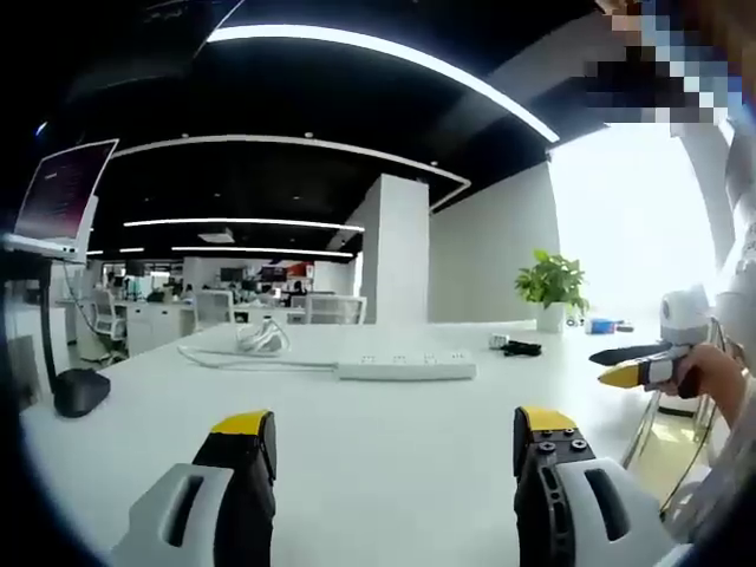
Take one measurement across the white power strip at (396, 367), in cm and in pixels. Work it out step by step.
True size ~ 20.2 cm
Edge pixels: (335, 369), (475, 365)
Apparent size = sqrt((475 - 335)**2 + (369 - 365)**2) = 140 px
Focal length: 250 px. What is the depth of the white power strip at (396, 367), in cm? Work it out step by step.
Depth = focal length * true size / apparent size = 250 * 20.2 / 140 = 36.1 cm
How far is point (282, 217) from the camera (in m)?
4.493
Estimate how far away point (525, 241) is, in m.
2.495
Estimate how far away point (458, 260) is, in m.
3.575
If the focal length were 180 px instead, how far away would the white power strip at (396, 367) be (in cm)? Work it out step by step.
Depth = focal length * true size / apparent size = 180 * 20.2 / 140 = 26.0 cm
